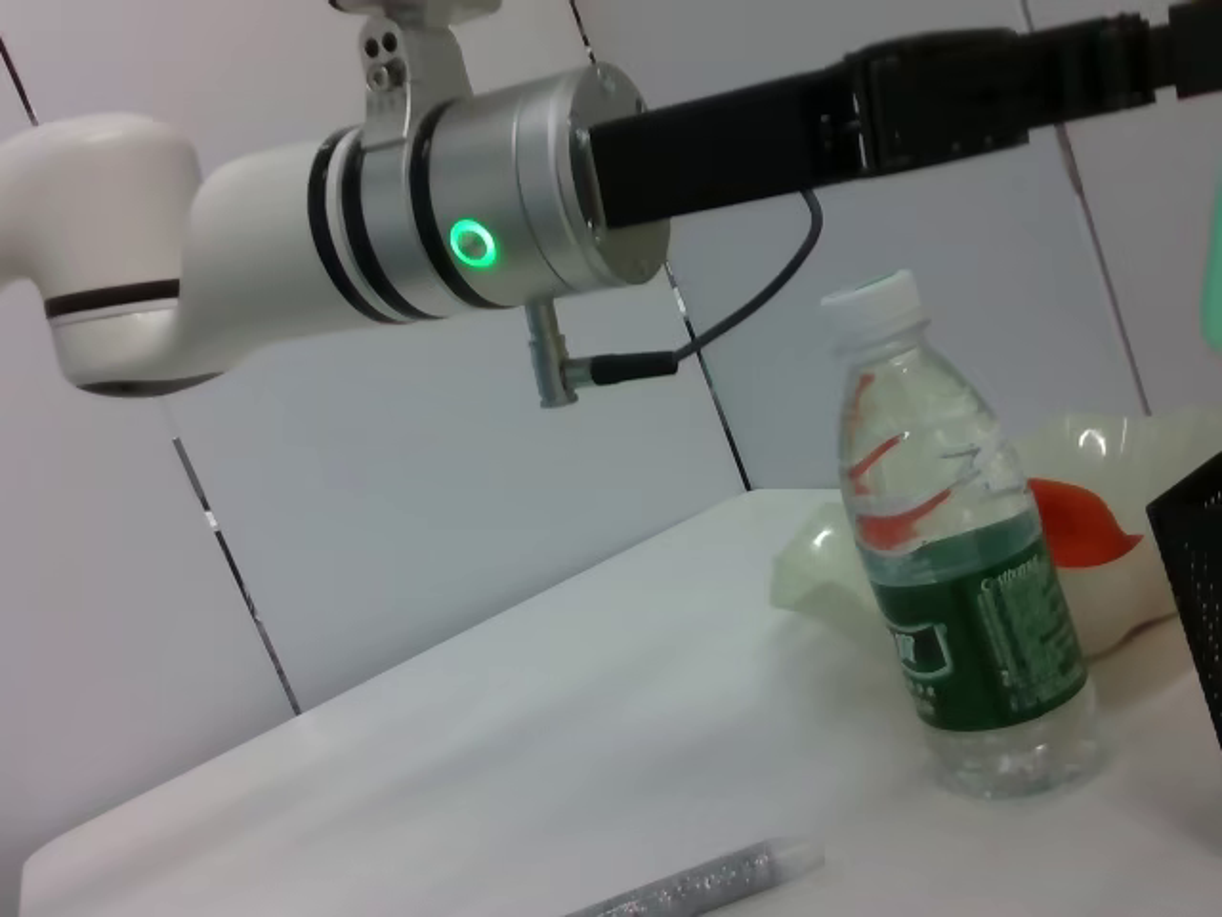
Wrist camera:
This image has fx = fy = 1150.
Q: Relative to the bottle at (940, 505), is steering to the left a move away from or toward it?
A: away from
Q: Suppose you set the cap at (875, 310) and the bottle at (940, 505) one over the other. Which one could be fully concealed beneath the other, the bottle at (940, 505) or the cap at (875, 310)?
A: the cap
